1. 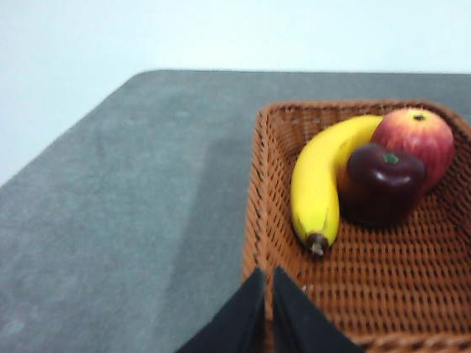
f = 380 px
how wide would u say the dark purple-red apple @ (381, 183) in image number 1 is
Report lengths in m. Around 0.05 metres across.
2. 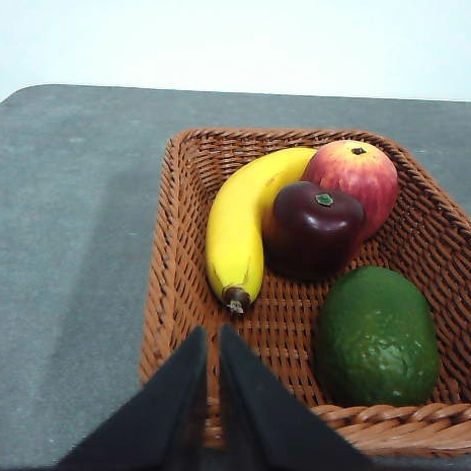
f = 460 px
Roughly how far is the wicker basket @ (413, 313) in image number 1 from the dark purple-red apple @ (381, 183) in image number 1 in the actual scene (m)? Close to 0.09 metres.
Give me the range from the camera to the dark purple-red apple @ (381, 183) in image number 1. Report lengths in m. It's 0.27 metres away.
